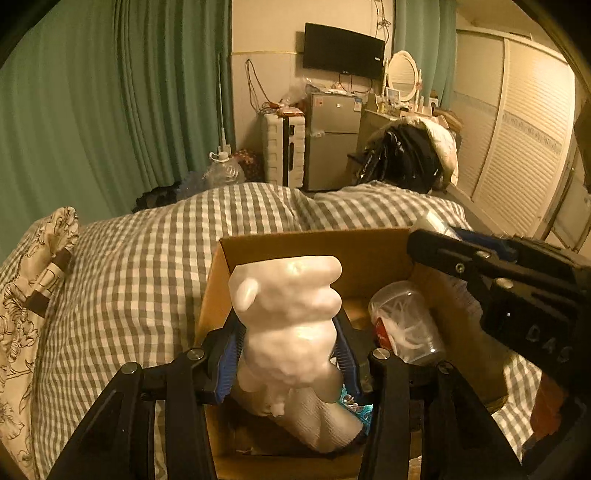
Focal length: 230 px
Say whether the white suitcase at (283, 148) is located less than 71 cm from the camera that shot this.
no
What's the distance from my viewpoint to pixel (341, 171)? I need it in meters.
1.742 m
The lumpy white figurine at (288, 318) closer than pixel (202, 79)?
yes
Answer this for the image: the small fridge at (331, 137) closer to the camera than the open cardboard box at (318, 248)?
no
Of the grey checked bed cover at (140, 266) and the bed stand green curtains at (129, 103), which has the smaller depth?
the grey checked bed cover
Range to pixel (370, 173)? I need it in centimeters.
107.4 cm
